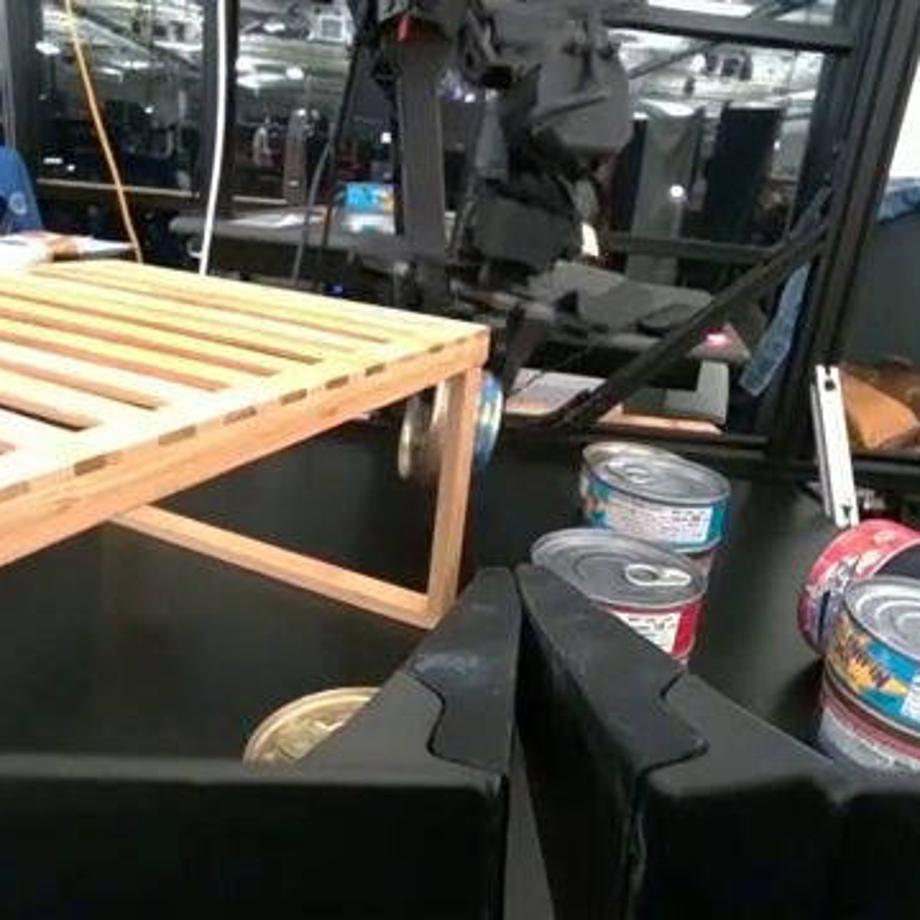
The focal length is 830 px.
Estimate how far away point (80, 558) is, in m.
0.476
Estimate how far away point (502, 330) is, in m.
0.542
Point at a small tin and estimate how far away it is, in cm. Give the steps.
Pixel: (660, 497)
Endpoints: (586, 476), (723, 518)
Apparent span = √((723 - 586)² + (518 - 476)²) = 143 px
Physical span ≈ 8.2 cm
Distance = focal length · physical span / apparent span = 830 · 8.2 / 143 = 47.6 cm
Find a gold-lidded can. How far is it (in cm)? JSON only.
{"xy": [290, 727], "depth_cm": 29.7}
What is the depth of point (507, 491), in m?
0.645
